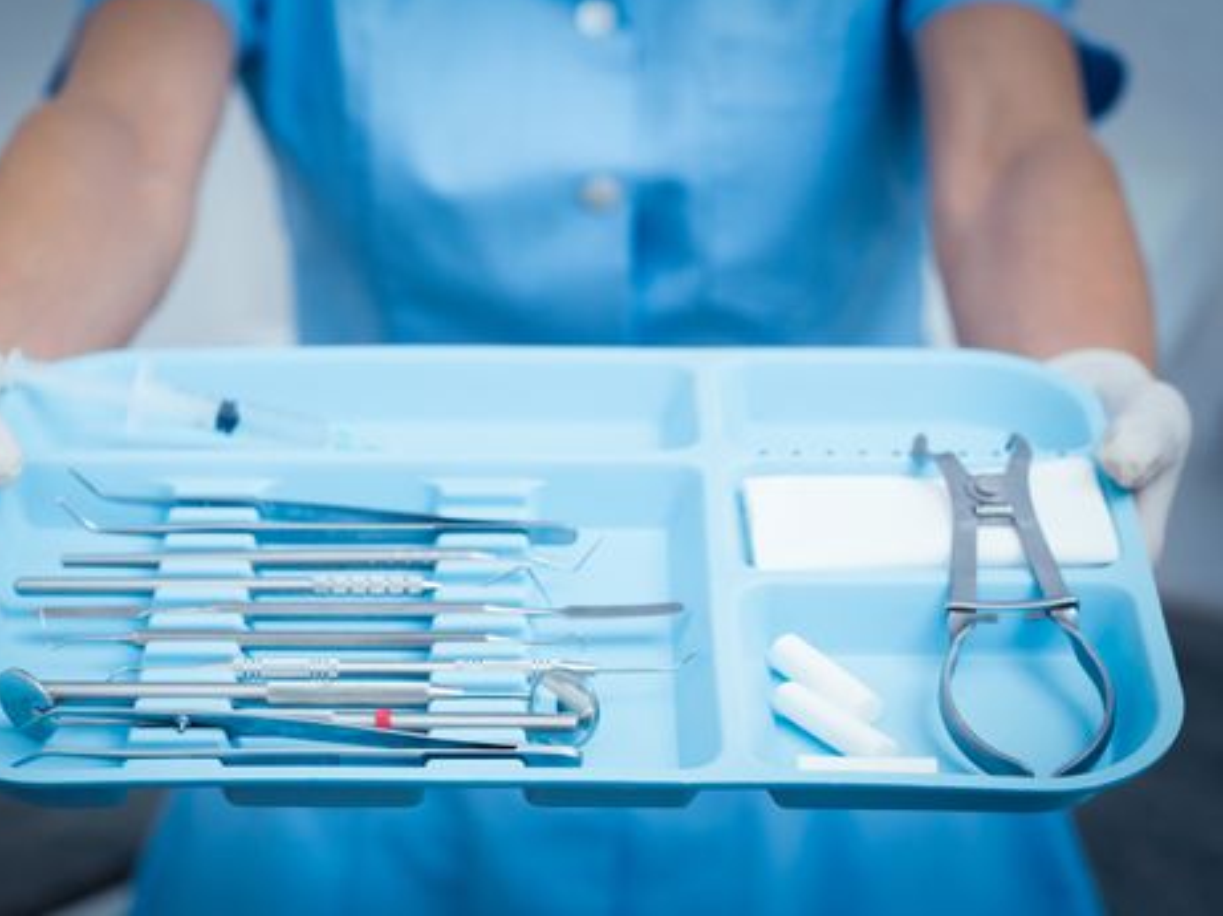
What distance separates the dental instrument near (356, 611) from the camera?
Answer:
0.624 metres
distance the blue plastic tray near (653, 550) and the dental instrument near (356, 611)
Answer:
0.098 metres
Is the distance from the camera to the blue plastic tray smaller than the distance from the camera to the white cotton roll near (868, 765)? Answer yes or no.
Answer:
no
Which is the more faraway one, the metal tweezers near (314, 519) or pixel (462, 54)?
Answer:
pixel (462, 54)
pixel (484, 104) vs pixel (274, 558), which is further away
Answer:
pixel (484, 104)
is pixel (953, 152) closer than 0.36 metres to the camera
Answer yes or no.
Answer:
no
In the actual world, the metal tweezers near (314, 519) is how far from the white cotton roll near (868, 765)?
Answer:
0.180 metres
